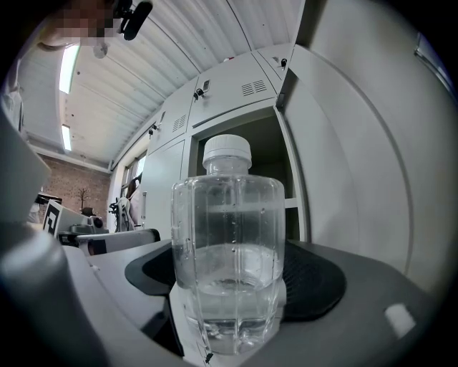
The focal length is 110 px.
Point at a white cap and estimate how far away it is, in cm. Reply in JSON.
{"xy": [232, 145], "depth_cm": 7.0}
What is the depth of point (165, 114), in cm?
45.4
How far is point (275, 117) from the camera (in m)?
0.262
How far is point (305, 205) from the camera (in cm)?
14.7
